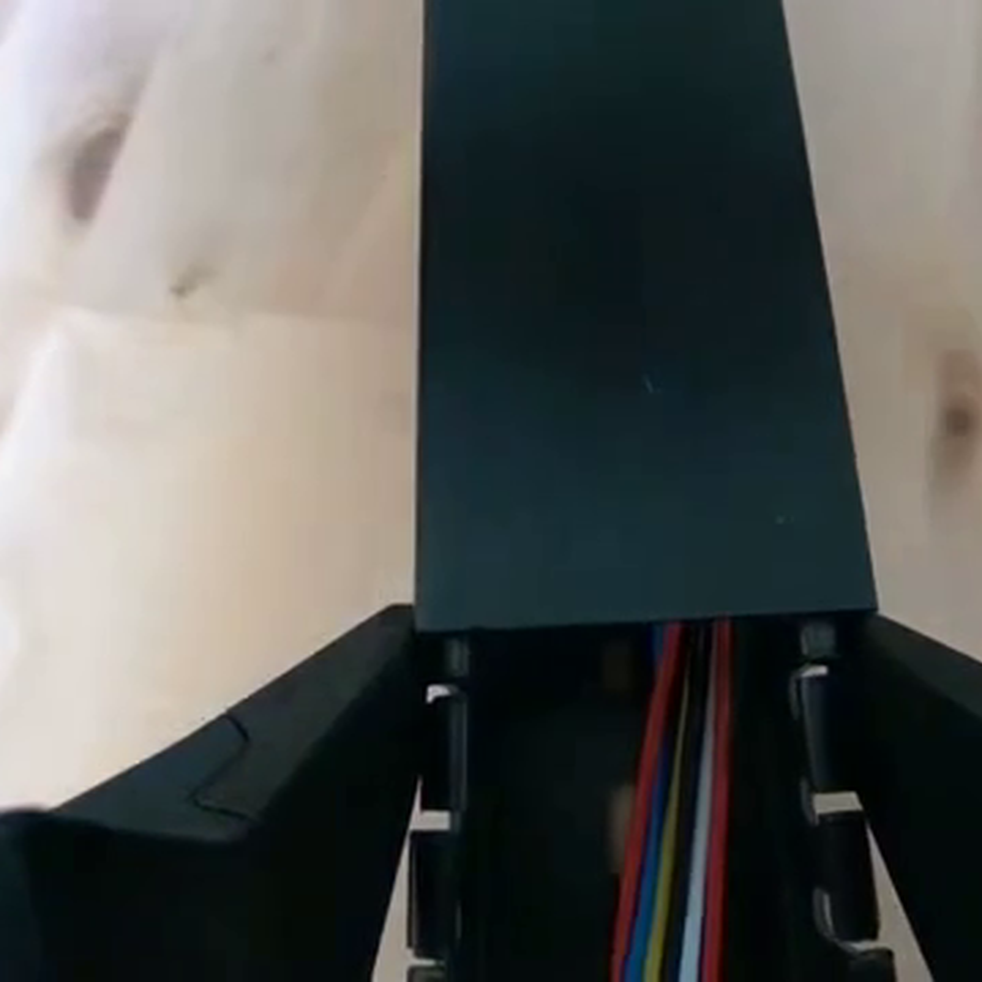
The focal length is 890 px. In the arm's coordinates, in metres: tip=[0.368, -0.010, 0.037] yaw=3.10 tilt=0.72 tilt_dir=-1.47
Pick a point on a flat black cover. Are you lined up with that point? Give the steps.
Flat black cover: at (634, 325)
Spot straight below the gripper: (642, 655)
Error right in the picture ≈ 0.002 m
Error up in the picture ≈ 0.034 m
Picture right, in the arm's axes = (cos(yaw), sin(yaw)) = (cos(3.10), sin(3.10)) = (-0.999, 0.042)
Picture up, in the arm's axes = (-sin(yaw), cos(yaw)) = (-0.042, -0.999)
Move = error right × picture right + error up × picture up = 0.002 × (-0.999, 0.042) + 0.034 × (-0.042, -0.999) = (-0.003, -0.034) m
Goal = tip + move = (0.368, -0.010) + (-0.003, -0.034) = (0.365, -0.044) m
Length of the move = √((-0.003)² + (-0.034)²) = 0.034 m
Lined up (within 0.02 m)? 0.034 ≥ 0.02, so no
